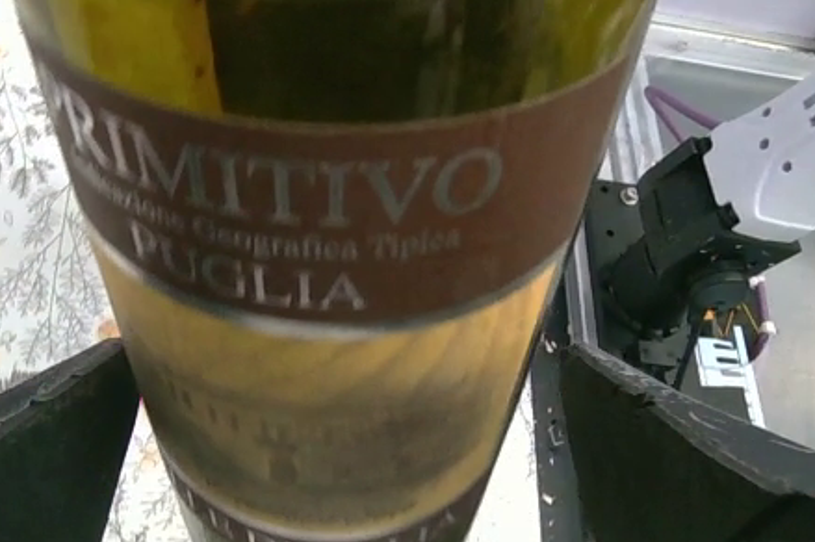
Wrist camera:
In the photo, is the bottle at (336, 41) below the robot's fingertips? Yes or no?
no
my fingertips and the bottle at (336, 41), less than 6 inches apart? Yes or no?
yes
